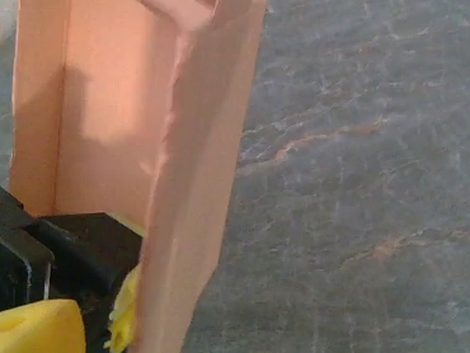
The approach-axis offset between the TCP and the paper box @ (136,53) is 15.8 cm.
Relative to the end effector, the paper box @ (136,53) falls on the left.
